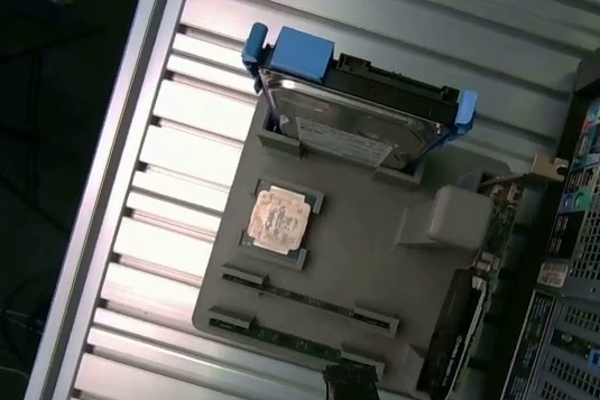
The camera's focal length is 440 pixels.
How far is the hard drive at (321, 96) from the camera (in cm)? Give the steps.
True size: about 11.0 cm
Edge pixels: (250, 71), (448, 141)
Apparent size = sqrt((448 - 250)^2 + (141 - 71)^2) = 210 px
Depth = focal length * true size / apparent size = 440 * 11.0 / 210 = 23.0 cm
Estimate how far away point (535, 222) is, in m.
0.363
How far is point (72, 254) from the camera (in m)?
0.368
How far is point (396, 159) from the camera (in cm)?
29.8
